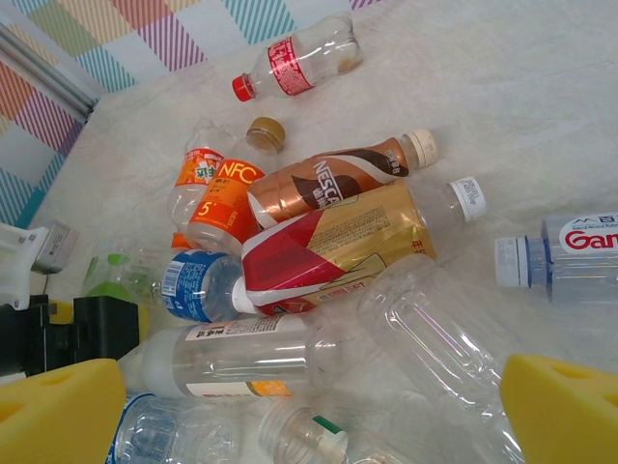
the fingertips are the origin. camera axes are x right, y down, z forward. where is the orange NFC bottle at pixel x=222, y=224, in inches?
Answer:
-3.0, -1.7, 9.8
